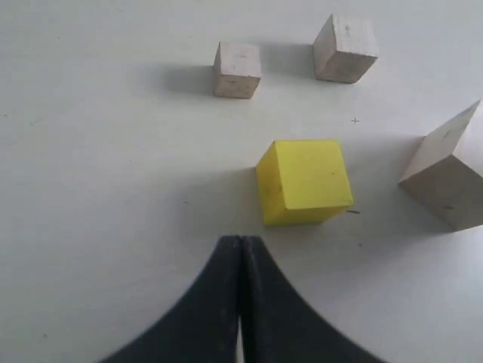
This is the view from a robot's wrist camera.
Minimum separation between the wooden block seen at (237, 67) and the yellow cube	7.7 centimeters
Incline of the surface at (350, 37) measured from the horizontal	3 deg
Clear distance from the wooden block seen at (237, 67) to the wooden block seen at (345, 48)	7.6 centimeters
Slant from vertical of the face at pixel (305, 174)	89 deg
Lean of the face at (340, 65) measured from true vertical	1 deg
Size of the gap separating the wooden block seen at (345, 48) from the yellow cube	11.0 centimeters
